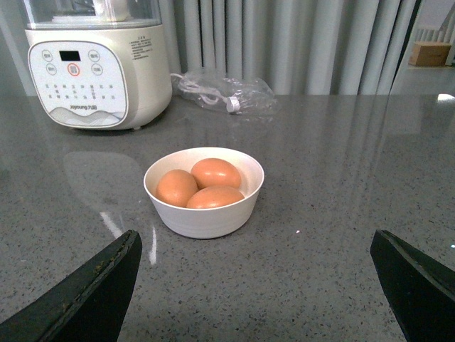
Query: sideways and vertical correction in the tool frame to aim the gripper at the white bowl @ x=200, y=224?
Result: Left: 1.3in, down: 3.5in
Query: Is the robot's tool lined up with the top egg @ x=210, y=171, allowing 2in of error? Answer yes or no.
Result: No
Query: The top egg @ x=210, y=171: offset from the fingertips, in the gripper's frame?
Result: Left: 1.1in, down: 3.0in, forward: 7.3in
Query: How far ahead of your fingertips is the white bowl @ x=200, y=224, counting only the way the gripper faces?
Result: About 4.5in
